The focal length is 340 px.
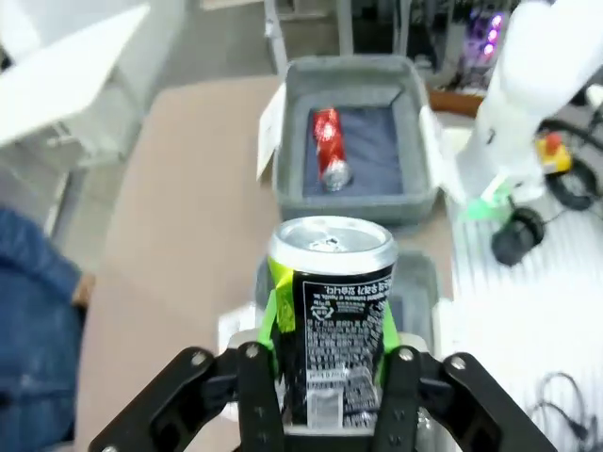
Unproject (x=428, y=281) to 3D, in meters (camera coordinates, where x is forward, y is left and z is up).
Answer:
(0.428, -0.167, -0.066)

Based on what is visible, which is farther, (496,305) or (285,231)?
(496,305)

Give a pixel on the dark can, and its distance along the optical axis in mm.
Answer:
(333, 311), 113 mm

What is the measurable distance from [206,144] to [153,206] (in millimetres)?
157

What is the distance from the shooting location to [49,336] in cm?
46.8

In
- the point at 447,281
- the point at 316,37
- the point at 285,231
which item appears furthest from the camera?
the point at 316,37

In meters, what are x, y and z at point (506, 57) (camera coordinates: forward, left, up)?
(0.395, -0.303, 0.256)

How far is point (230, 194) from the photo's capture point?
569 mm

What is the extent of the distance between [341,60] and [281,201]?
0.979ft

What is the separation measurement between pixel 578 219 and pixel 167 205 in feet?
2.90

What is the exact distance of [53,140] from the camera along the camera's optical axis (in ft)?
5.40

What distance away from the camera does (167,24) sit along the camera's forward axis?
7.484 ft

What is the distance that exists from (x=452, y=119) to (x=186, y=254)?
156.4cm

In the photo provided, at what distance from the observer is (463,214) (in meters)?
0.65

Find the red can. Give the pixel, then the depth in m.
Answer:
(329, 147), 0.525 m

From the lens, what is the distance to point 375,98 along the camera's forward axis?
0.59 meters

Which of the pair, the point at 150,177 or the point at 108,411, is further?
the point at 150,177

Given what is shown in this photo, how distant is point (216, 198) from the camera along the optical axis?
570 millimetres

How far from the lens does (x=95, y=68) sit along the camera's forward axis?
839 mm
